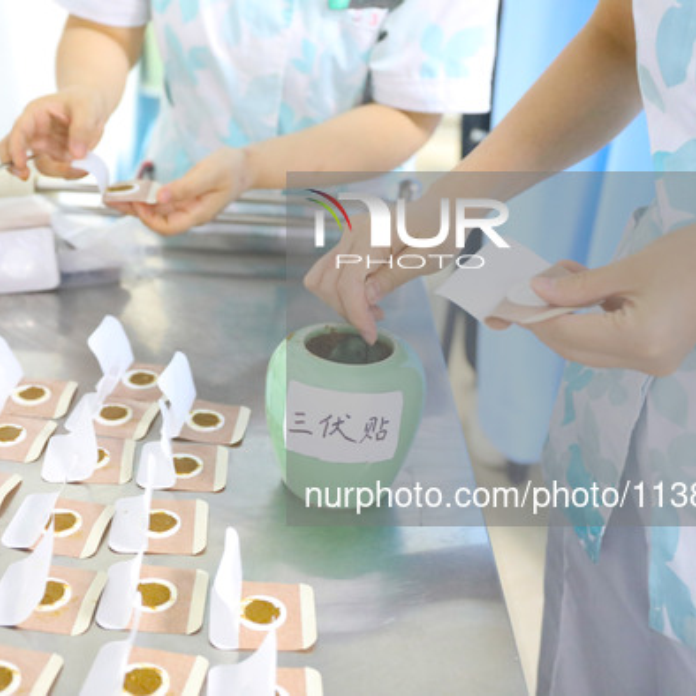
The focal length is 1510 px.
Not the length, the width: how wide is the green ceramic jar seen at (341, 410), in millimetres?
Maybe 127 mm.
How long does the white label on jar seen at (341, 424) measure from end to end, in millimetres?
Approximately 80 mm.
